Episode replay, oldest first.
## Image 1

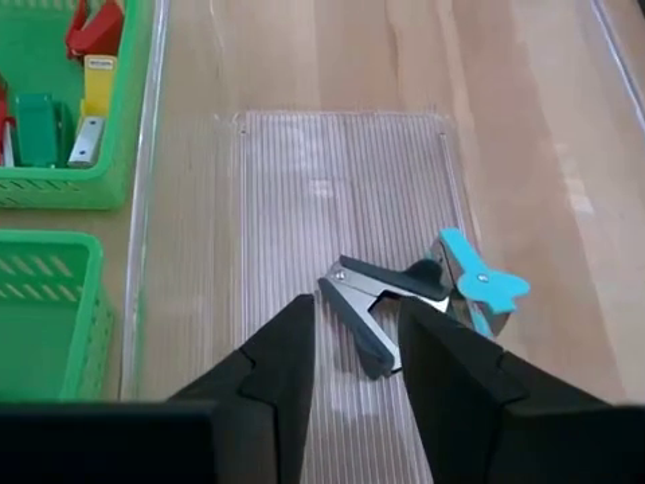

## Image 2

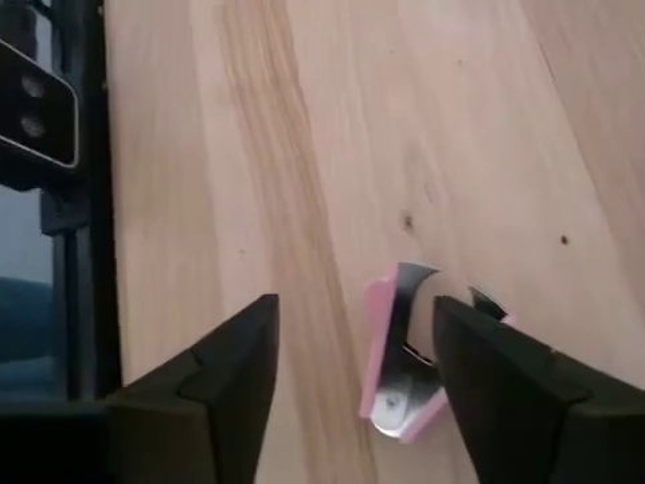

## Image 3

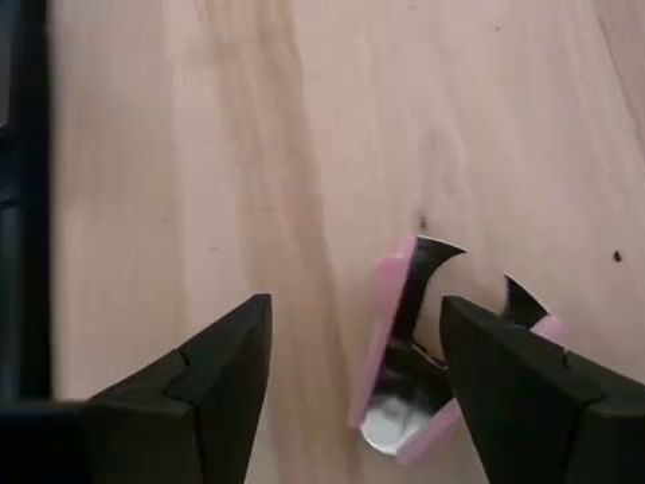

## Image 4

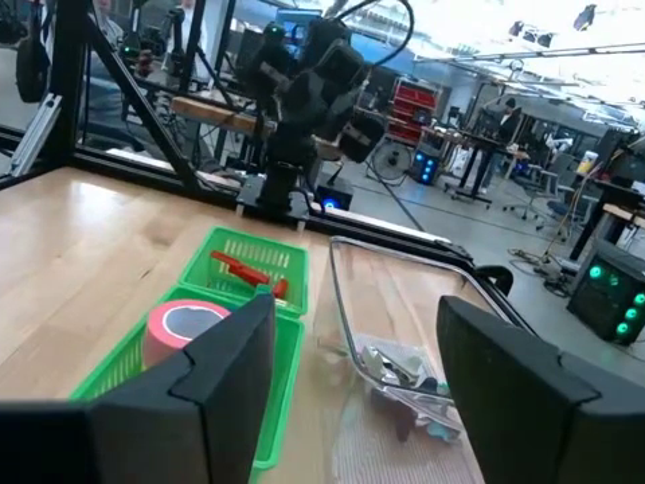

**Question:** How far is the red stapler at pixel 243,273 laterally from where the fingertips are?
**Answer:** Left: 0.096 metres.

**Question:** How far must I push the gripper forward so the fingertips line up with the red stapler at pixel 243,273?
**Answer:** 0.345 metres.

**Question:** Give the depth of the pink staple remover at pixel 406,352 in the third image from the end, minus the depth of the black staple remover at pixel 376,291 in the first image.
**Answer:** -0.059 metres.

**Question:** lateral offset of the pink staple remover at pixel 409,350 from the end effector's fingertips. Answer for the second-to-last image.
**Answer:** Right: 0.015 metres.

